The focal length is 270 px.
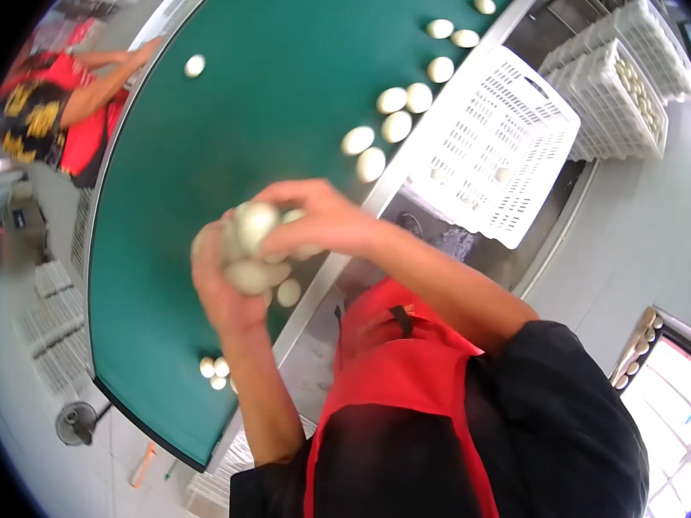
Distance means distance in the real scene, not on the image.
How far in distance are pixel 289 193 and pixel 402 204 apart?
3.415 ft

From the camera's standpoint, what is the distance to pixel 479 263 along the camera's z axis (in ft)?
4.42

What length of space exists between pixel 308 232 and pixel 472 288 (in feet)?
0.64

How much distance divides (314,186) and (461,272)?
19.6 cm

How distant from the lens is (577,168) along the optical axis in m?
1.08

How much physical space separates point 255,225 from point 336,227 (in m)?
0.09

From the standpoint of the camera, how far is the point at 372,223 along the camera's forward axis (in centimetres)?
28.2

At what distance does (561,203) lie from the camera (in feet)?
3.85

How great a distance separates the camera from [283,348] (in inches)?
21.98

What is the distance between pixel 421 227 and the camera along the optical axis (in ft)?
4.28

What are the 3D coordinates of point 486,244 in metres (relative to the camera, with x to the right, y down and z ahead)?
(0.771, -0.084, 1.307)

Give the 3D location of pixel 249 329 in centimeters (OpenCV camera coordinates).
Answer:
(-11.5, 8.2, 29.1)

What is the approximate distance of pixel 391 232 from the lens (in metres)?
0.28

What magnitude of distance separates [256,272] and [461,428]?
275 mm

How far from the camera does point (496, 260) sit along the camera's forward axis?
4.268 feet

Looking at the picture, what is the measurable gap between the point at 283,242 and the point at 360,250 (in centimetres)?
8.2

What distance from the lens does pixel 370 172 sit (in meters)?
0.43

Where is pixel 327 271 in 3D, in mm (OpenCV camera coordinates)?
(-34, 24, 508)
